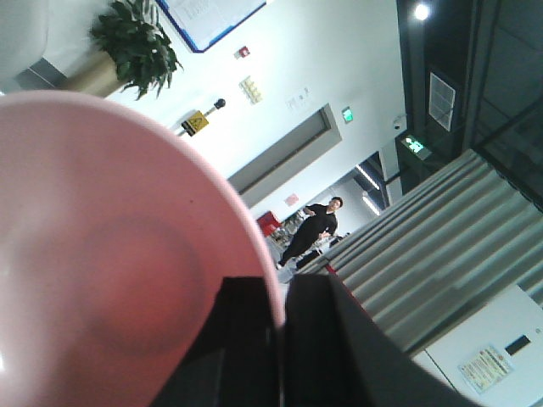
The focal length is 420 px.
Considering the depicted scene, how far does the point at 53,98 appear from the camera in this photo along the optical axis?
0.10 m

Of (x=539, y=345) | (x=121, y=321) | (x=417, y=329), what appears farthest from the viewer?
(x=417, y=329)

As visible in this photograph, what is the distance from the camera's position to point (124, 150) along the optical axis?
0.13m

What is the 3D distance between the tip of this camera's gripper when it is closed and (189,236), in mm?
46

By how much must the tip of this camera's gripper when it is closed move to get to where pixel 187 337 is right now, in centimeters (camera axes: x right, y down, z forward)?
(-3.3, 2.0, 3.6)

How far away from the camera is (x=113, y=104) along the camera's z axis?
10.8 centimetres

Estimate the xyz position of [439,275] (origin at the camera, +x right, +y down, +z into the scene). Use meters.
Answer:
(1.348, 0.652, 3.335)

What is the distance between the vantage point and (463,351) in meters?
2.53

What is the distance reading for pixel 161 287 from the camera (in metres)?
0.15

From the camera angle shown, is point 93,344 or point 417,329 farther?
point 417,329

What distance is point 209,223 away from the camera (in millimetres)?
137

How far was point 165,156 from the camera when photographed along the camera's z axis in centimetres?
12.4

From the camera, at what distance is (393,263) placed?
3.51 meters

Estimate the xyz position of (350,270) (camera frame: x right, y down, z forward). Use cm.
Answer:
(70.4, 65.8, 360.5)

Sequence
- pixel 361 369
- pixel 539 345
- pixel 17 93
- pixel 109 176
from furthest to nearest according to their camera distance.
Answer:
pixel 539 345 → pixel 109 176 → pixel 17 93 → pixel 361 369

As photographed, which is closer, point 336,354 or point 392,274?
point 336,354

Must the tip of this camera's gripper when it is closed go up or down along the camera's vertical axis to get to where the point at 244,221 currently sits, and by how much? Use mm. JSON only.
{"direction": "up", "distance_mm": 25}

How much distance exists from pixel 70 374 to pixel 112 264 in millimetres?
42

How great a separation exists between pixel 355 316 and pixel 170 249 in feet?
0.27

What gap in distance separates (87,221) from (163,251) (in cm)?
2.9

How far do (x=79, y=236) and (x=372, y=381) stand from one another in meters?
0.12

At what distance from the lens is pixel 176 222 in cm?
14.6

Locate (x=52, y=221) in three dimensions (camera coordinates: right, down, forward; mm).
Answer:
(-76, 10, 147)

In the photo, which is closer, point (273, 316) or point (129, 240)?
point (273, 316)

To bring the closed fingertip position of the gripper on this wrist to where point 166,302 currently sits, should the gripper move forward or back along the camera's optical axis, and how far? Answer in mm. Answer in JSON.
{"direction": "forward", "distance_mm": 39}

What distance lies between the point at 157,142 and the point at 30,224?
0.06 metres

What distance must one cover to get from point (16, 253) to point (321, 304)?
112 millimetres
